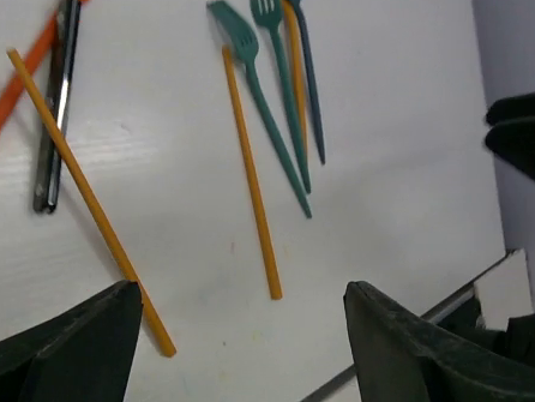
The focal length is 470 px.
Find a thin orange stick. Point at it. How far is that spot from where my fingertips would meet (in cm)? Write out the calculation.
Where the fingertips would meet: pixel (240, 289), depth ≈ 14.9 cm
Thin orange stick: pixel (163, 340), depth ≈ 28.6 cm
Ahead = object depth - fingertip depth = 28.6 - 14.9 = 13.7 cm
Right of the fingertips ≈ -5.2 cm
Down from the fingertips ≈ 4.6 cm
Distance = √(ahead² + right² + down²) = √(13.7² + (-5.2)² + 4.6²) = 15.4 cm
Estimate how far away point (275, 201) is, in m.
0.363
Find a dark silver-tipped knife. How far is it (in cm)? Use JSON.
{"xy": [61, 57], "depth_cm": 24.5}
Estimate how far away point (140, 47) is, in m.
0.288
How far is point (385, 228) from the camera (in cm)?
46.8
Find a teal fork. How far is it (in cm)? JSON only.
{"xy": [244, 39], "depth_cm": 33.0}
